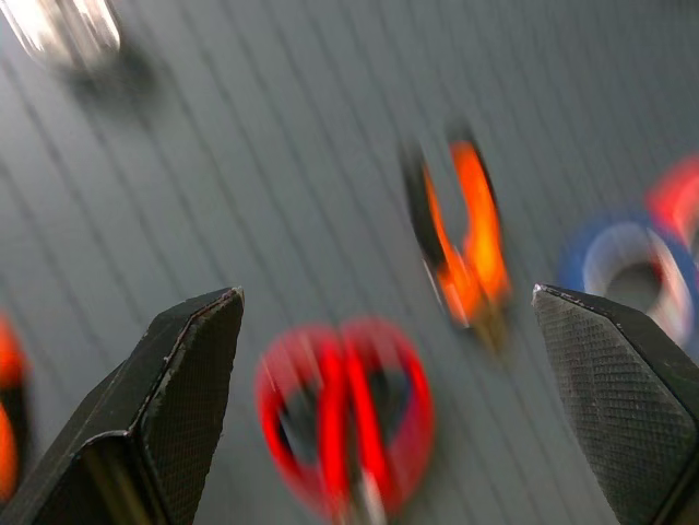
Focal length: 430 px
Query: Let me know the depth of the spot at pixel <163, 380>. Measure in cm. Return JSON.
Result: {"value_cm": 6.5}
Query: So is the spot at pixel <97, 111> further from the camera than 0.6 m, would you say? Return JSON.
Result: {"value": false}
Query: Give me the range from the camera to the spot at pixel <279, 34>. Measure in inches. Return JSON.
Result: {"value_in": 11.7}
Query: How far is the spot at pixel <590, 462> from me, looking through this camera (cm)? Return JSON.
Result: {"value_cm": 8.3}
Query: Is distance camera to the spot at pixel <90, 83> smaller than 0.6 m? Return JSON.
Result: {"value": true}
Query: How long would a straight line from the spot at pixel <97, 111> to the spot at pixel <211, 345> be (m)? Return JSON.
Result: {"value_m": 0.247}
